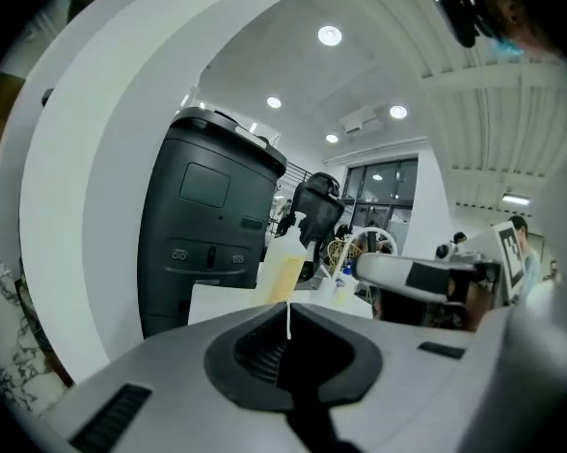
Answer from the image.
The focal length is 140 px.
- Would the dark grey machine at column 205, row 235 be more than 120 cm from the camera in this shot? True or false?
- false
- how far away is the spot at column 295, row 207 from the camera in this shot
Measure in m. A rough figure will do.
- Approximately 0.96 m.
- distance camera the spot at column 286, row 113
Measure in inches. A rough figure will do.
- Looks like 198 in.
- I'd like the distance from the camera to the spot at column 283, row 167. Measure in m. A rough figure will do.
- Close to 0.63 m.
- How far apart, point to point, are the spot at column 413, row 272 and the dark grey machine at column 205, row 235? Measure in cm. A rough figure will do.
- It comes to 55 cm.
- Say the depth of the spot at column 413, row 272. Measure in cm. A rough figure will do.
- Approximately 8 cm.
